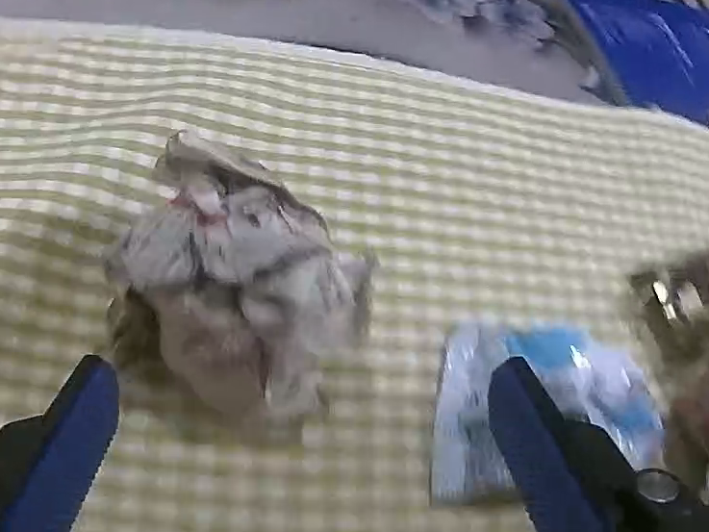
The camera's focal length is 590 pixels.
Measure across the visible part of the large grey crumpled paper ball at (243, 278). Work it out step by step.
Real size ≈ 6.8 cm
Opposite edges: (183, 387), (291, 193)
Size in the image = √((291 - 183)² + (387 - 193)²) = 222 px
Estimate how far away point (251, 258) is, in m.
0.16
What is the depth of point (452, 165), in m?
0.27
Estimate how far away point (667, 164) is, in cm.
29.0
